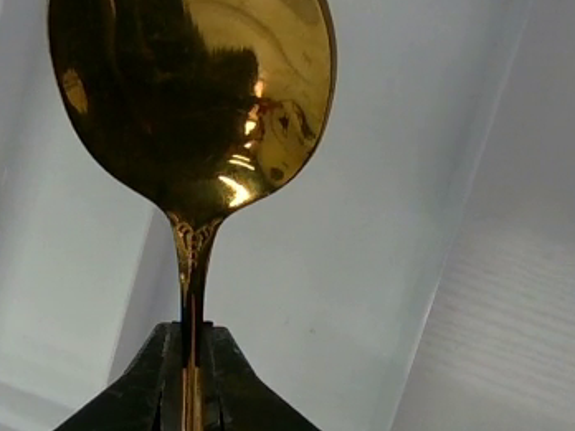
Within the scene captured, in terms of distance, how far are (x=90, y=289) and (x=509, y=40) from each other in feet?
0.611

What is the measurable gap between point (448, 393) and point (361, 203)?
0.265 ft

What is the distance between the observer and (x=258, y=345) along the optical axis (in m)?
0.261

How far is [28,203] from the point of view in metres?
0.270

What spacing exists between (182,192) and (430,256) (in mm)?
147

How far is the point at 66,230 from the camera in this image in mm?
269

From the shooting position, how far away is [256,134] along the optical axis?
0.404ft

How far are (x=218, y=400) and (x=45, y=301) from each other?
0.199 metres

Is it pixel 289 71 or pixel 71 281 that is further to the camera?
pixel 71 281

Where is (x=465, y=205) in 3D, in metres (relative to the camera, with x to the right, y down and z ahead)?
(0.063, -0.003, 0.246)

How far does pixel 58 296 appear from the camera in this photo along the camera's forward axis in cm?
26.9

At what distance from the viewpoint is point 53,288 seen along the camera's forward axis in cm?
27.0

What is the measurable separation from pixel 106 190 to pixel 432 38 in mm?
139

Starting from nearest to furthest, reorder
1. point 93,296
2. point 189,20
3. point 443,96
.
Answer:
point 189,20, point 443,96, point 93,296

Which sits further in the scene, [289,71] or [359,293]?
[359,293]

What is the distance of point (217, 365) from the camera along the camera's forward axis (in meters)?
0.111

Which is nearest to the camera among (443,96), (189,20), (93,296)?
(189,20)

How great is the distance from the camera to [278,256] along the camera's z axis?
259 mm

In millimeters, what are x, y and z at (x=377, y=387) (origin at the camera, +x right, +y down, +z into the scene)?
(34, 66, 254)

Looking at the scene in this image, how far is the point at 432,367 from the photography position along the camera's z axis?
0.850 ft

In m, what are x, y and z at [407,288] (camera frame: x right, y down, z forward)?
(0.044, 0.027, 0.251)

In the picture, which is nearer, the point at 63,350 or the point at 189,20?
the point at 189,20

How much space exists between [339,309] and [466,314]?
48 millimetres
